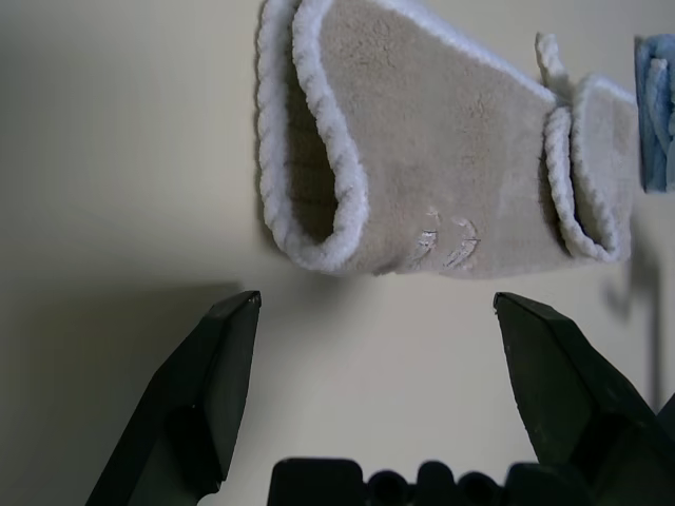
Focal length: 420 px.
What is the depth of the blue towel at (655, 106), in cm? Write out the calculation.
Actual size ≈ 16.4 cm
Opposite edges: (655, 36), (655, 192)
Size in pixels = 192 − 36 = 156 px
Depth = focal length × actual size ÷ size in pixels = 420 × 16.4 ÷ 156 = 44.2 cm
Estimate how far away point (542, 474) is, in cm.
6.1
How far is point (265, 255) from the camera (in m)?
0.149
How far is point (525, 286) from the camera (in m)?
0.282
